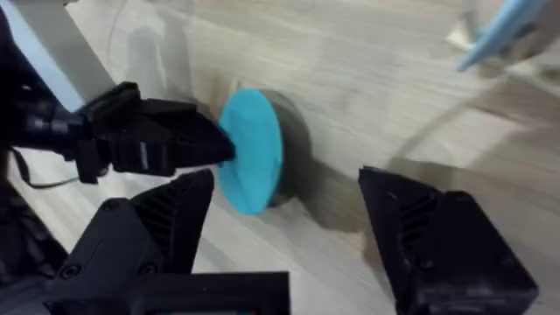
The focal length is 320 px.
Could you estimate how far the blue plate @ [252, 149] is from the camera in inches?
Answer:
11.4 in, roughly.
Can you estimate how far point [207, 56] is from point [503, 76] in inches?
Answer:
Estimated: 10.6 in.
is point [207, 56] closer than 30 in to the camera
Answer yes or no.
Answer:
Yes.
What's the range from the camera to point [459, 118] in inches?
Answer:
It's 8.5 in away.
